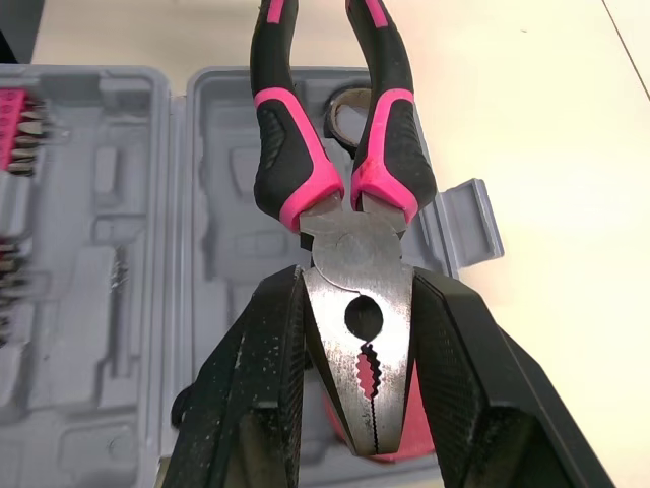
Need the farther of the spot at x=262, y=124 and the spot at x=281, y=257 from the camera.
spot at x=281, y=257
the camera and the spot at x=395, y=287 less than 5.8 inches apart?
yes
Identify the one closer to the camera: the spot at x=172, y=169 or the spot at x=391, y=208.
spot at x=391, y=208
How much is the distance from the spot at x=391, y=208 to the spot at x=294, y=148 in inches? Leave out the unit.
1.2
